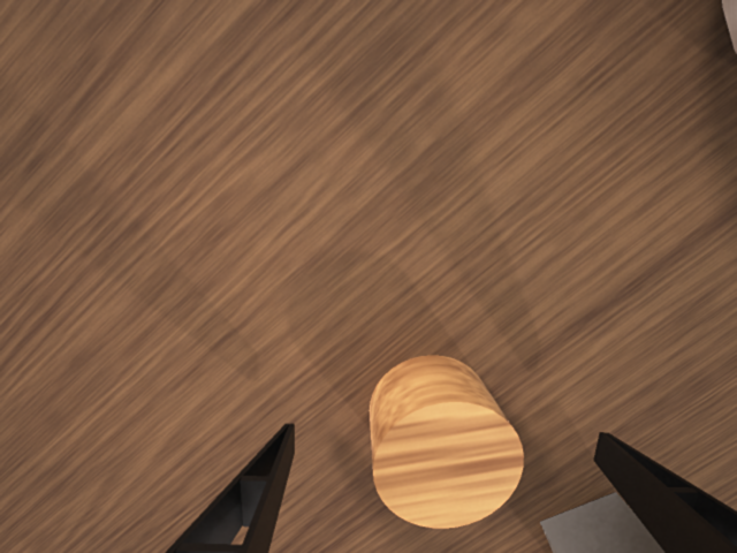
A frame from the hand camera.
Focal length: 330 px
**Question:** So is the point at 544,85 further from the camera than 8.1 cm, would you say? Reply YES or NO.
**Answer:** YES.

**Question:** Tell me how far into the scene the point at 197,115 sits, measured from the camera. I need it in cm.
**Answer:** About 10.0 cm.

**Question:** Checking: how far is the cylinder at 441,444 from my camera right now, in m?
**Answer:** About 0.098 m.

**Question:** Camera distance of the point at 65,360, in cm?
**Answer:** About 11.8 cm.

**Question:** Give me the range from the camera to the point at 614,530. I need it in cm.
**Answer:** About 12.9 cm.

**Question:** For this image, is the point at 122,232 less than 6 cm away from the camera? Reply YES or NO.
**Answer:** NO.

